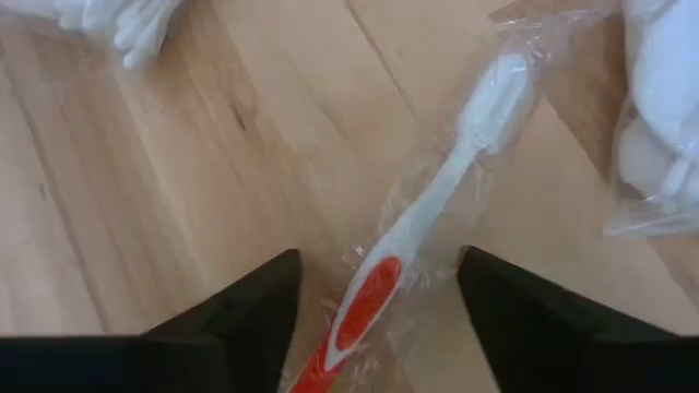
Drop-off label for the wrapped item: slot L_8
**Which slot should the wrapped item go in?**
Slot L_8

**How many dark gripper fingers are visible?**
Two dark gripper fingers are visible.

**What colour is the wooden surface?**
The wooden surface is light brown.

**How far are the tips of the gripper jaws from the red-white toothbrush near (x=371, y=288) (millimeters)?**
12 mm

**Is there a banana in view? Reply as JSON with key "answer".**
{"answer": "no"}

